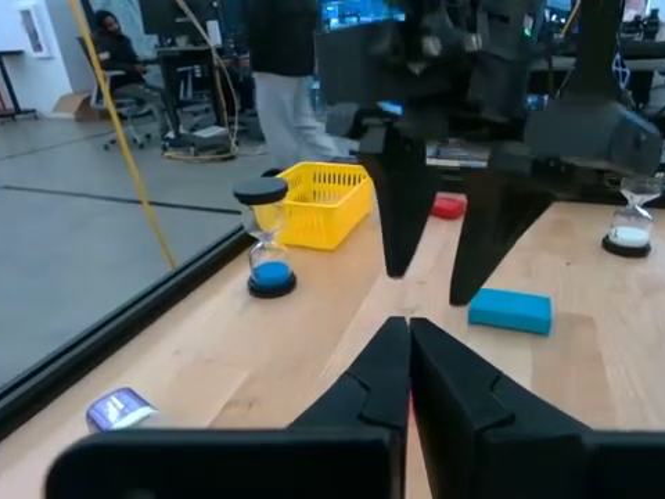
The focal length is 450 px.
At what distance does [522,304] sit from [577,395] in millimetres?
85

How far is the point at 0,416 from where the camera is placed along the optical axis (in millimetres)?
278

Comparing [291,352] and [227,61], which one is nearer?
[291,352]

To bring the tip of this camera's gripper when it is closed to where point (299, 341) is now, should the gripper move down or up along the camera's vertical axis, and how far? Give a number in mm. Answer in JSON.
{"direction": "down", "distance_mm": 51}

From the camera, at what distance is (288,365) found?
32.5cm

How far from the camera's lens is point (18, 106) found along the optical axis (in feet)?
19.521

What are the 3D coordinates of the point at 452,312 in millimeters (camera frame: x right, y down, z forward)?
(100, 52, 367)

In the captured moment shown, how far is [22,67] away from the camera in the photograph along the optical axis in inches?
226.60

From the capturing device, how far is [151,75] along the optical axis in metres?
4.261

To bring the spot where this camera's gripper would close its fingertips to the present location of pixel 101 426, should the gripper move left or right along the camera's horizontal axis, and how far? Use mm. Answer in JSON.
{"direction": "left", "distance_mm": 142}

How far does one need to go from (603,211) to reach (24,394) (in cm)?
60.4

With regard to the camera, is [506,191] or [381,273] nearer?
[506,191]

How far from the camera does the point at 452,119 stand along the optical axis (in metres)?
0.201

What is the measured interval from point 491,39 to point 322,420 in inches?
7.58

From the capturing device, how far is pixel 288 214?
47.7cm

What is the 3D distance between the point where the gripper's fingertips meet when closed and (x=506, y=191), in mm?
111

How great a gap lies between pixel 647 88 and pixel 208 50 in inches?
149.63

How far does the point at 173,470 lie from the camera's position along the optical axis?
0.120ft

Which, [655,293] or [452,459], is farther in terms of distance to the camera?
[655,293]

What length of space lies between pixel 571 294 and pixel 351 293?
19.4 centimetres

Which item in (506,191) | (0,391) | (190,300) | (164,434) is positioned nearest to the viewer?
(164,434)

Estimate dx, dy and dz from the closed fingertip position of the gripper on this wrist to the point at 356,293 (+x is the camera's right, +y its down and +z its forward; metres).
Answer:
(0.005, 0.019, 0.297)

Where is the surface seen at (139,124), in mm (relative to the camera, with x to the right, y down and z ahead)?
(-2025, -1321, 4873)

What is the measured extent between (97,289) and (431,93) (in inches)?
88.69

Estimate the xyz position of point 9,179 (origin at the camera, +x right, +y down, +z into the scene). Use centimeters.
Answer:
(-264.1, -57.3, 384.5)

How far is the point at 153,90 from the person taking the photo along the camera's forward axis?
13.721ft

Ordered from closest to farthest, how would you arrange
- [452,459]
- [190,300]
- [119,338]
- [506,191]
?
1. [452,459]
2. [506,191]
3. [119,338]
4. [190,300]
